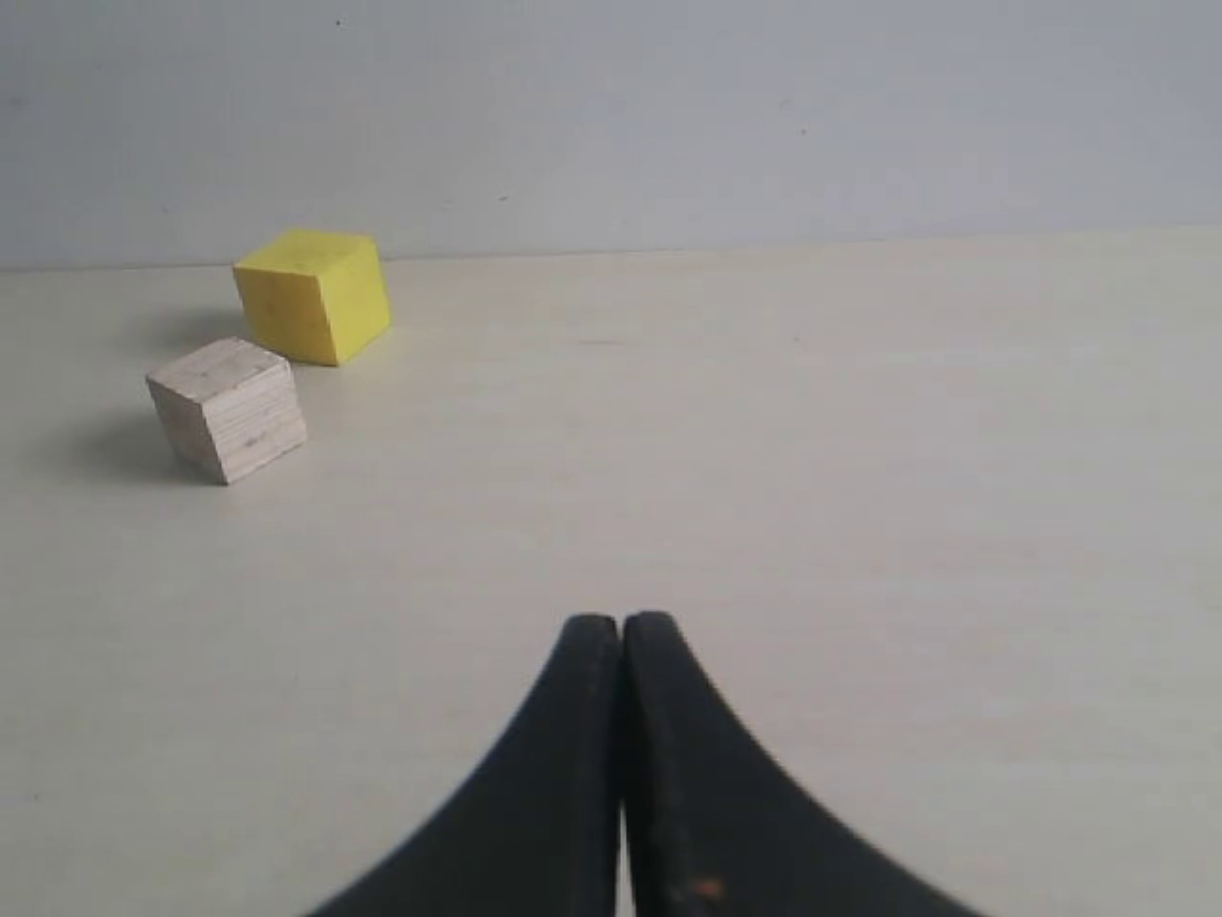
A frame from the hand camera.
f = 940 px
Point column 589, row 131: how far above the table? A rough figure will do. Its height is 9 cm.
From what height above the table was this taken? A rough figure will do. It's 27 cm up.
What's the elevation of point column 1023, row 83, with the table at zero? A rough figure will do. Its height is 11 cm.
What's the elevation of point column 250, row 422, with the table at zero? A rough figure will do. It's 3 cm up.
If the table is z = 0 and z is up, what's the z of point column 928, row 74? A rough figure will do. It's 11 cm up.
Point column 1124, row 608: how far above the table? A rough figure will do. It's 0 cm up.
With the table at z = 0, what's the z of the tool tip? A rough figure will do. I'd estimate 18 cm.
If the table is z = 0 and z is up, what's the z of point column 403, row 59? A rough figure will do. Its height is 14 cm.
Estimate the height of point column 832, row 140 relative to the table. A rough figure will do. It's 7 cm up.
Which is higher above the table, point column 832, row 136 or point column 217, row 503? Point column 832, row 136 is higher.
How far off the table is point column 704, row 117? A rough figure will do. Its height is 9 cm.
